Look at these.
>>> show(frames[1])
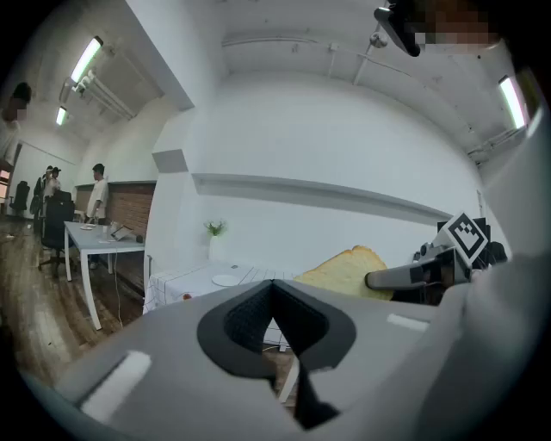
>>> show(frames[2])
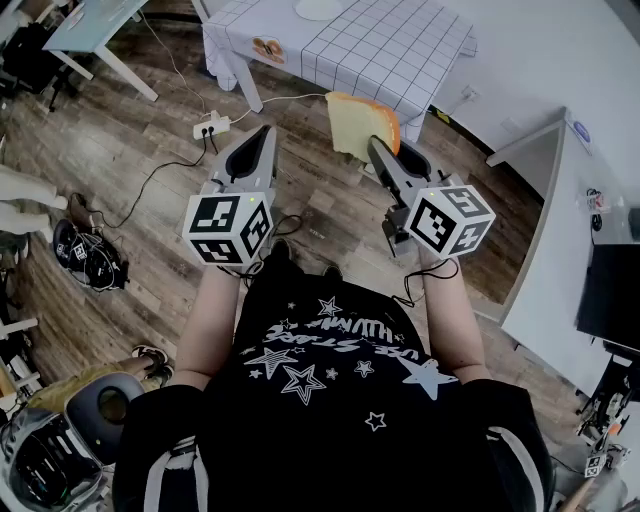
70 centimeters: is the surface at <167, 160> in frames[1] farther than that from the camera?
yes
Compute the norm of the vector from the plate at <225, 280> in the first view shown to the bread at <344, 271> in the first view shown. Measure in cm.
about 66.3 centimeters
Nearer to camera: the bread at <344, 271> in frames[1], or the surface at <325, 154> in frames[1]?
the bread at <344, 271> in frames[1]
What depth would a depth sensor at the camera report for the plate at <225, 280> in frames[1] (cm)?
about 65.7 centimeters
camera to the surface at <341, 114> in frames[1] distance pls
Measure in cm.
about 95.5 centimeters
